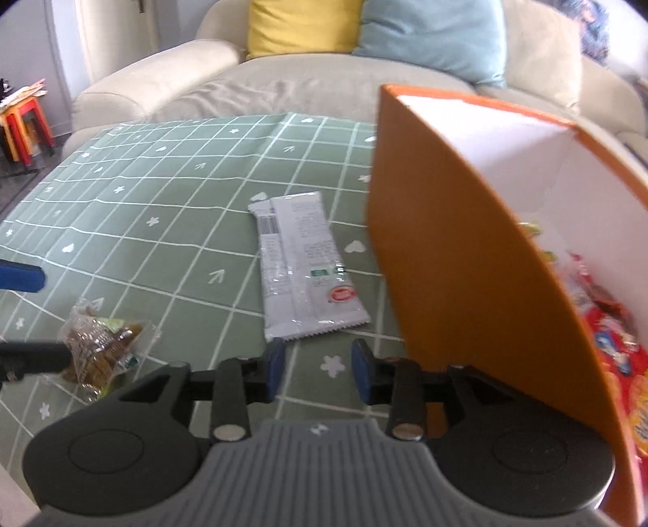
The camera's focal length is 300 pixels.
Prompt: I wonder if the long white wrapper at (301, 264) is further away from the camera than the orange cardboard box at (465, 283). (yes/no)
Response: yes

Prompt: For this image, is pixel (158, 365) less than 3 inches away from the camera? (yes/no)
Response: no

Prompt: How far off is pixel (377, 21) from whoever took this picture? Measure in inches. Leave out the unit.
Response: 24.7

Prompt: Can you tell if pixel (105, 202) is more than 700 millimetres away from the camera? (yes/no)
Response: no

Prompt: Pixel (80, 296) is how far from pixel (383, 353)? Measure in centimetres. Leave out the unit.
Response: 24.0

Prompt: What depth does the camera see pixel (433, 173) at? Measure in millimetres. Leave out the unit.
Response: 121

